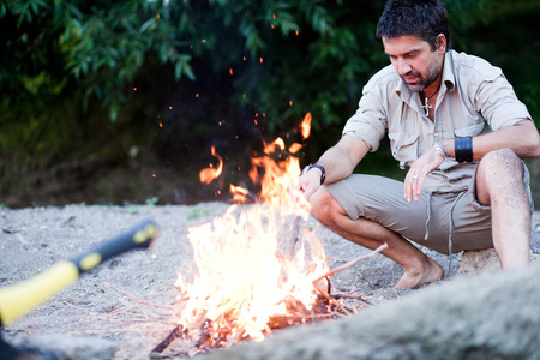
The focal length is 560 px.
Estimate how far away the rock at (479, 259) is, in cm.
311.3
